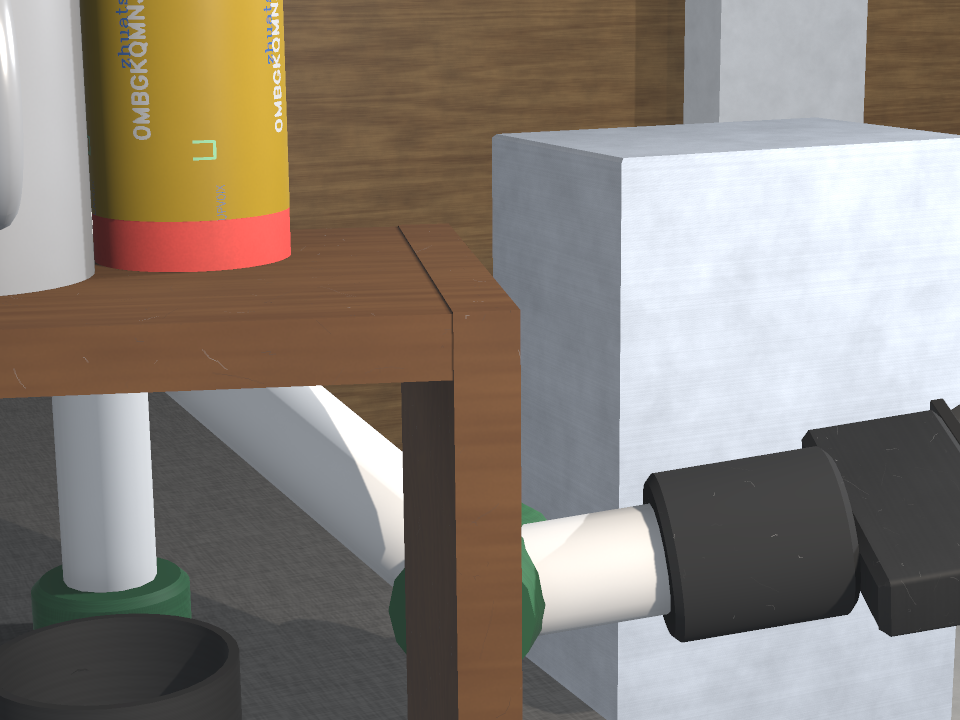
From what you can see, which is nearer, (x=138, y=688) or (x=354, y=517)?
(x=138, y=688)

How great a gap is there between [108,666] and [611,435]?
1.155 m

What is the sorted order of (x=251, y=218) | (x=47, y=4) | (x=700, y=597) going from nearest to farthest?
(x=47, y=4)
(x=251, y=218)
(x=700, y=597)

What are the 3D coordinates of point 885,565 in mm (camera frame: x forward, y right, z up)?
(648, 148, -75)

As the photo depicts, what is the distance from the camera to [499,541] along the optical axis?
1.551 feet

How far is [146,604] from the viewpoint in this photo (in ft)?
2.671

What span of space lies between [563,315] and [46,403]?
59.5cm

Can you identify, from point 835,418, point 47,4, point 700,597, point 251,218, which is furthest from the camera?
point 835,418

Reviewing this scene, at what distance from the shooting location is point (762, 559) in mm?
659

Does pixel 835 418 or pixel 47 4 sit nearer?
pixel 47 4

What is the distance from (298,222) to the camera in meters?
3.681

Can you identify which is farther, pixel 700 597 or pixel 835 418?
pixel 835 418

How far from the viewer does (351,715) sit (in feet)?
2.519

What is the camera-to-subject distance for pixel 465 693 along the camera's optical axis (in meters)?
0.481

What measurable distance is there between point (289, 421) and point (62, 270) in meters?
0.210

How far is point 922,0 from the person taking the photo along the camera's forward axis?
4154 mm

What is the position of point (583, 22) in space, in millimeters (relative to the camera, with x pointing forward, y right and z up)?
(3837, 224, 729)

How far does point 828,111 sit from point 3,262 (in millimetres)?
3285

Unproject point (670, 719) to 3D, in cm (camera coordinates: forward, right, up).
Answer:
(176.0, 18.9, -35.6)

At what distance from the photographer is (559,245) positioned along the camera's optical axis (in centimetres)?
174.7

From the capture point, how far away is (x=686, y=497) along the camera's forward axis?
2.192ft

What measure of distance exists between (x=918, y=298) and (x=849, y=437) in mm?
1104

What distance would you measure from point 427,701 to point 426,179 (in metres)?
3.238
